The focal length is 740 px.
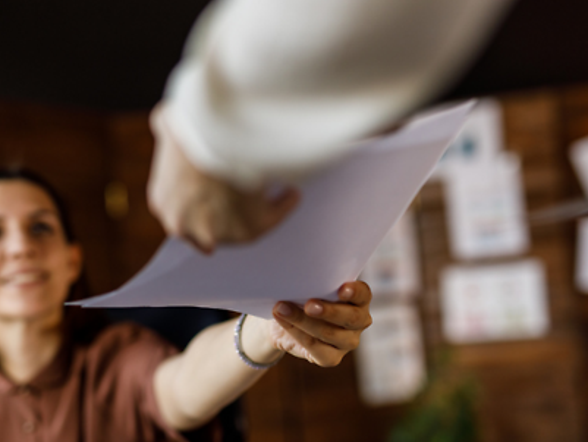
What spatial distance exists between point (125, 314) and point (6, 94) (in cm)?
260

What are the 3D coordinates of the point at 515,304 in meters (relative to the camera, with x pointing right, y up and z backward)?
(1.06, -0.40, -3.60)

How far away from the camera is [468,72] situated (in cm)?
391

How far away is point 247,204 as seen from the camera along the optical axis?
46 cm

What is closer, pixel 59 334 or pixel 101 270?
pixel 59 334

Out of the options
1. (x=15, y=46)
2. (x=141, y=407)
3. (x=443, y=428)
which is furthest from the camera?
(x=15, y=46)

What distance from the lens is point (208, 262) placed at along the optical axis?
56 centimetres

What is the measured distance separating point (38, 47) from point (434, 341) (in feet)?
8.15

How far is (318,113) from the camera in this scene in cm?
41

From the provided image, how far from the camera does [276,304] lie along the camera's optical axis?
784 mm

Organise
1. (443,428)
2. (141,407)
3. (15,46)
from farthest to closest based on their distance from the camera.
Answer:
(15,46) → (443,428) → (141,407)

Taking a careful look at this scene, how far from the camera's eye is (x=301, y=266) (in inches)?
25.0

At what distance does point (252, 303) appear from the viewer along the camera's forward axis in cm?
74

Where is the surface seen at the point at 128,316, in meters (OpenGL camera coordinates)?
(-0.36, -0.20, -1.58)

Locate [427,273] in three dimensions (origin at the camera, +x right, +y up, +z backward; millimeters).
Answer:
(648, -257, -3641)

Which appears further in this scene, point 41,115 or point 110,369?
point 41,115

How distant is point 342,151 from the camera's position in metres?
0.51

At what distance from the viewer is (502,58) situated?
3.96 metres

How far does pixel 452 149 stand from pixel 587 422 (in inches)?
57.4

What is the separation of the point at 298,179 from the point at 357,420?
128 inches

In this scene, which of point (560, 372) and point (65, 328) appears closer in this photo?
point (65, 328)

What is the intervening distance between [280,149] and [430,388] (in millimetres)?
3177

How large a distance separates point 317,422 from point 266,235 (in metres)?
3.14
